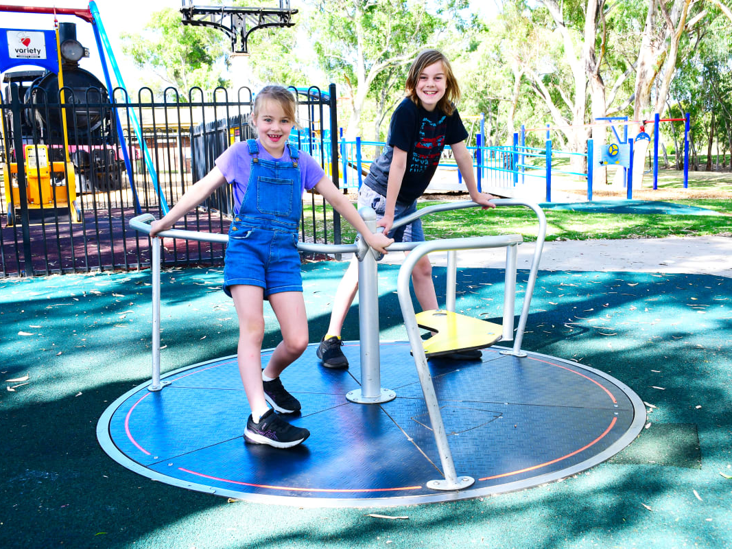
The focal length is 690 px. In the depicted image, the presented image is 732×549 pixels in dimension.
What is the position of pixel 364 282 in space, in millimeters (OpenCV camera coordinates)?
(-6, 36, 3140)

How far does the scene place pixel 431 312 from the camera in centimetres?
366

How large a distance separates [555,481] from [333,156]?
555 centimetres

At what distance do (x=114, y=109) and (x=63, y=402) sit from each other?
4879 millimetres

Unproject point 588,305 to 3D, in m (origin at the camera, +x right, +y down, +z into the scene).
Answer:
(1.71, 0.24, 5.27)

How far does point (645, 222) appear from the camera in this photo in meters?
10.6

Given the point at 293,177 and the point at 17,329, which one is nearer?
the point at 293,177

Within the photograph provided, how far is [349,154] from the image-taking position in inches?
851

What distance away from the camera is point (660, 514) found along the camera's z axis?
2.17 meters

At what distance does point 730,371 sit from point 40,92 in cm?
1217

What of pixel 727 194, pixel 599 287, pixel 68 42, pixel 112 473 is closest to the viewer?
pixel 112 473

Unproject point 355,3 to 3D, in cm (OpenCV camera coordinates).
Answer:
(-44, -1174, 2997)

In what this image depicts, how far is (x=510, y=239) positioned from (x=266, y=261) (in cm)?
98

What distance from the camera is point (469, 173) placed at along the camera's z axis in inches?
146

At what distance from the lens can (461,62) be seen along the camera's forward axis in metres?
37.9

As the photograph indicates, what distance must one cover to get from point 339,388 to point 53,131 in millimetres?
10858

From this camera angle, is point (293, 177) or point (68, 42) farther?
point (68, 42)

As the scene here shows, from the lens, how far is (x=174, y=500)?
239 cm

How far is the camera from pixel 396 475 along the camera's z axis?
8.27 ft

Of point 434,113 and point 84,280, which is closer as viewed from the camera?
point 434,113

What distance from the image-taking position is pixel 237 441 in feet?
9.40

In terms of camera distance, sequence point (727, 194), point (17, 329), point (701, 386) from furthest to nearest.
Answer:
point (727, 194) → point (17, 329) → point (701, 386)

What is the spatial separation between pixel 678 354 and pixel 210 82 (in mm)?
45202
